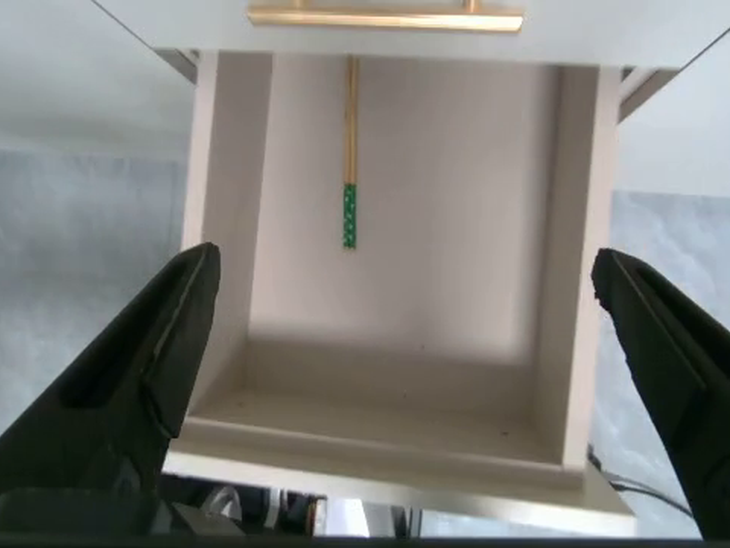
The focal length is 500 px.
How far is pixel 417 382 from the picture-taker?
1.742 ft

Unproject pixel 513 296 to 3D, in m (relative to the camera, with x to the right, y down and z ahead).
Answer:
(0.152, 0.023, 0.505)

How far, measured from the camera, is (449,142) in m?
0.51

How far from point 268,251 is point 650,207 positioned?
2.041ft

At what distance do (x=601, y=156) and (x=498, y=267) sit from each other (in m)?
0.16

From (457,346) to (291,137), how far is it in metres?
0.28

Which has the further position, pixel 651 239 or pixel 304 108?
pixel 651 239

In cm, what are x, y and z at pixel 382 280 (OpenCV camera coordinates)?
(1.9, 0.7, 52.8)

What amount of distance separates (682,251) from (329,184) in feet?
1.99

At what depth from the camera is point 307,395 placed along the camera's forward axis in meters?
0.55

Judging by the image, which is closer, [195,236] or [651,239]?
[195,236]

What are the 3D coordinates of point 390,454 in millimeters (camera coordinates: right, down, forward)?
(21, 147, 404)

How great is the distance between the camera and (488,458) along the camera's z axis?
0.39 m

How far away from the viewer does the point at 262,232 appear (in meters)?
0.54

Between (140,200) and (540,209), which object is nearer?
(540,209)

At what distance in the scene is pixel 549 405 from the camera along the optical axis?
1.426ft

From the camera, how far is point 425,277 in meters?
0.52

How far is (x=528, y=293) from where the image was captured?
0.50 meters

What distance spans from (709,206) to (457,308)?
0.54 m

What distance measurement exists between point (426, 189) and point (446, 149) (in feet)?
0.15

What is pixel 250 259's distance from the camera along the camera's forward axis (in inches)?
20.72
